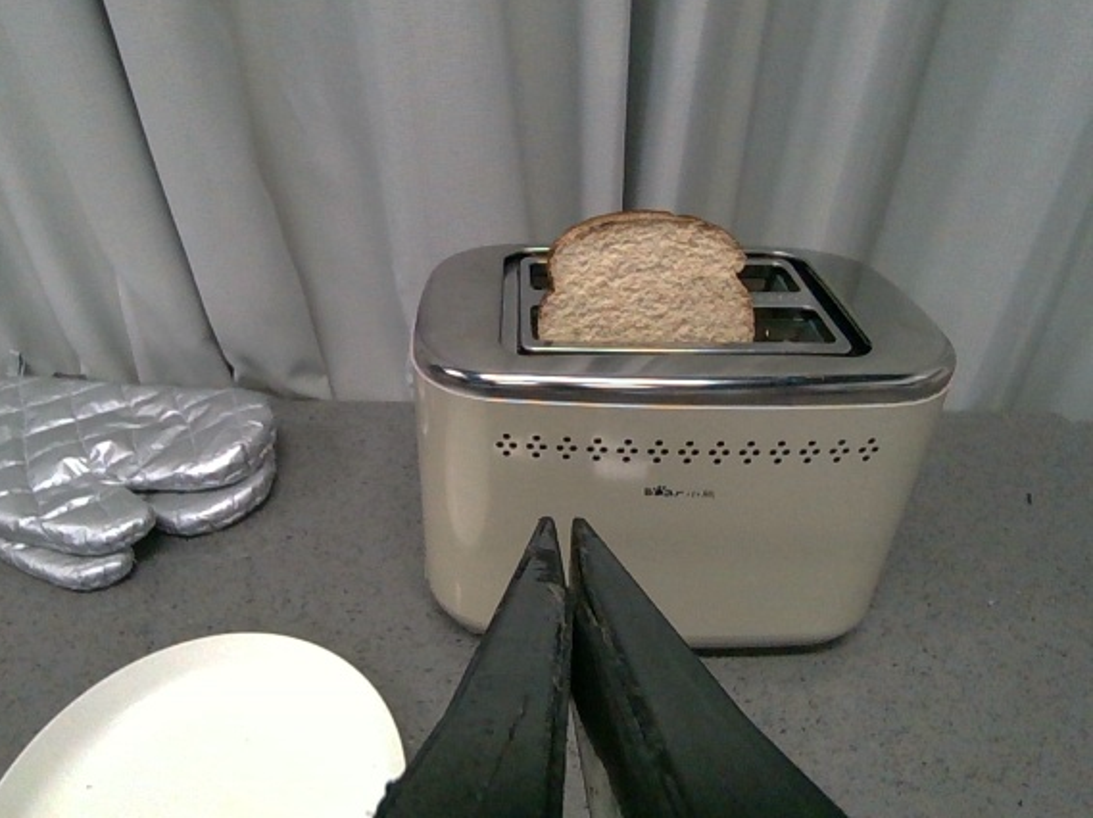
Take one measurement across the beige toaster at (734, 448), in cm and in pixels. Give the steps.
True span ~ 23.3 cm
Opposite edges: (417, 442), (924, 452)
Span in pixels = sqrt((924 - 417)**2 + (452 - 442)**2) = 507 px
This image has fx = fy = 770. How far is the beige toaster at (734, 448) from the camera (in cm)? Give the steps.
Distance = focal length * true span / span in pixels = 770 * 23.3 / 507 = 35.4 cm
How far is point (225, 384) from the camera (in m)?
0.625
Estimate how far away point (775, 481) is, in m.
0.343
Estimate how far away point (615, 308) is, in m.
0.358
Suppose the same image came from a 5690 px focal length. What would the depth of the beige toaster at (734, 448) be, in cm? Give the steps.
Distance = focal length * true span / span in pixels = 5690 * 23.3 / 507 = 261.5 cm
